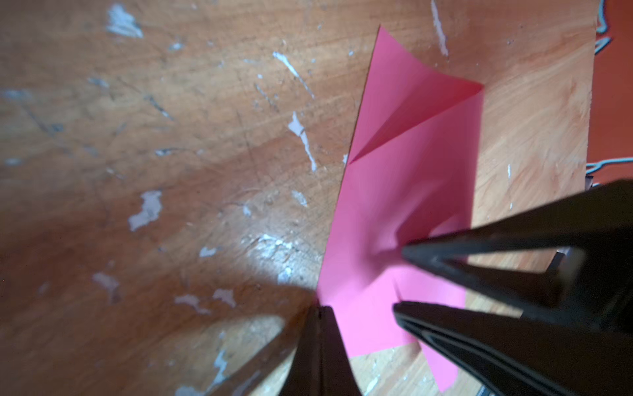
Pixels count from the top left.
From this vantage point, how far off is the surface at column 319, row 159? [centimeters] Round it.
Around 9cm.
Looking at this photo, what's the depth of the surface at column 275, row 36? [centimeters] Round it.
Around 8cm.
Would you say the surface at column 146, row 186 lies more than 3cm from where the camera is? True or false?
True.
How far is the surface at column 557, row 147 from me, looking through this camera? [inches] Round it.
Around 11in.
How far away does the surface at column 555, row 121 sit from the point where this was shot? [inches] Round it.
Around 11in.
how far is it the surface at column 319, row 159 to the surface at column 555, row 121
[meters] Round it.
Around 0.35m.
